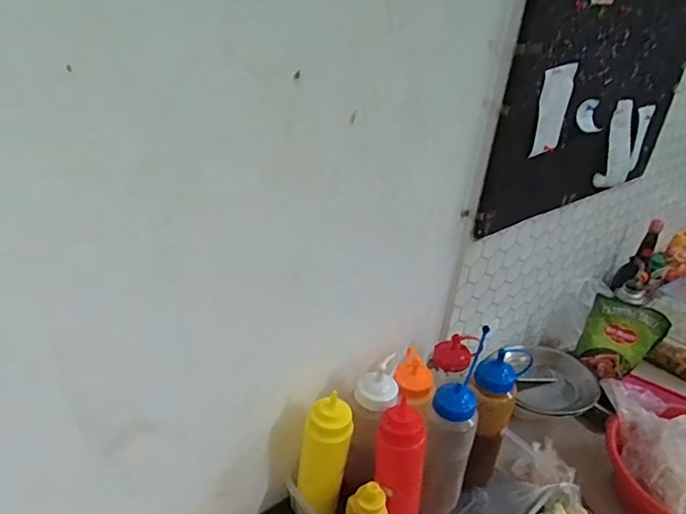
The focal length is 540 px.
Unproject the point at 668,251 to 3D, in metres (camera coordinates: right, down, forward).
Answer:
(0.966, -0.013, 1.596)

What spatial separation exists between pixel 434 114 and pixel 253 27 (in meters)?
0.270

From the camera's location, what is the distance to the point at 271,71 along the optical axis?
53.2 cm

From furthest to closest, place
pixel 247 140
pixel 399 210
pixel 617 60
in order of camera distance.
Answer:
1. pixel 617 60
2. pixel 399 210
3. pixel 247 140

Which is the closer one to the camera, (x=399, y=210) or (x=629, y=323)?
(x=399, y=210)

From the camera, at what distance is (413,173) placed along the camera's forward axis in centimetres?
71.5

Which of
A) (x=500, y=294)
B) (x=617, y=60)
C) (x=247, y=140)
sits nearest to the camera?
(x=247, y=140)

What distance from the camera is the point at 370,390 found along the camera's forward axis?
73.7cm

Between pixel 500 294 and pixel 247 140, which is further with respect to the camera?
pixel 500 294

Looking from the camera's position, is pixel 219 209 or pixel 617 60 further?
pixel 617 60

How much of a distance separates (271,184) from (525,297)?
0.695 meters

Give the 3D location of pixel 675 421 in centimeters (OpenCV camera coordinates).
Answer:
(55.7, 27.6, 86.7)

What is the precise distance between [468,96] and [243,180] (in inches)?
13.04

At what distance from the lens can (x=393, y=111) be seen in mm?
649

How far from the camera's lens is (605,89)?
0.898 meters

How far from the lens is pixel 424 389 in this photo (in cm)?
78.9

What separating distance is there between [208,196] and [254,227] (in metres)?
0.056

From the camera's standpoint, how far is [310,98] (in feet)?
1.857

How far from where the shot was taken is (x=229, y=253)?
608mm

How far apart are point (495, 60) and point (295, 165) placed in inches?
12.86

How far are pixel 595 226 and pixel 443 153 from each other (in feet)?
1.918

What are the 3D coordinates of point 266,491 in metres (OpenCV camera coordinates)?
(-0.112, 0.344, 0.765)

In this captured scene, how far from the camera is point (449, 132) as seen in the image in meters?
0.732
